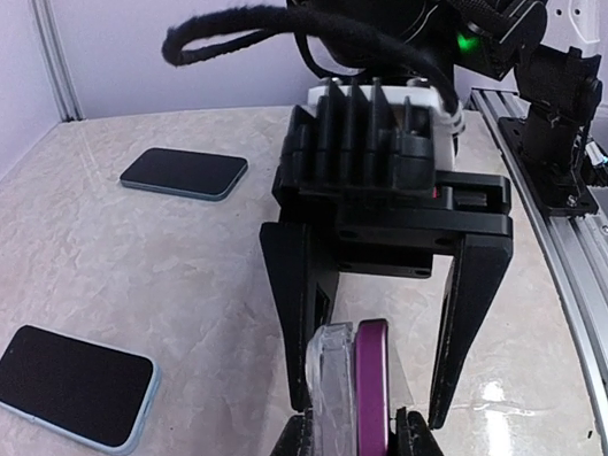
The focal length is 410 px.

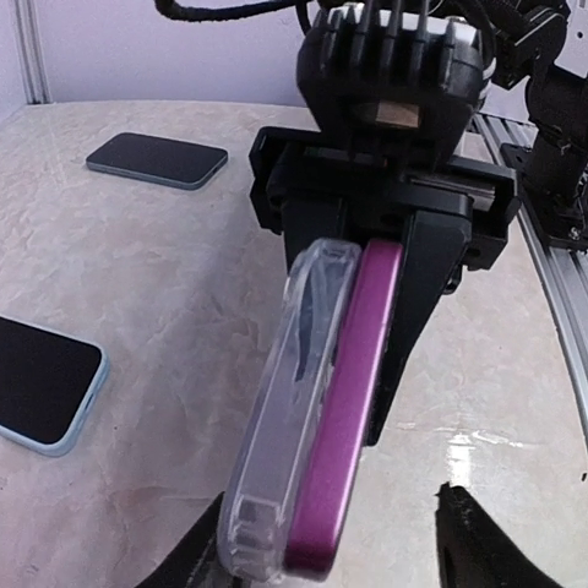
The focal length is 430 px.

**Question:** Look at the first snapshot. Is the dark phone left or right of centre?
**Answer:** left

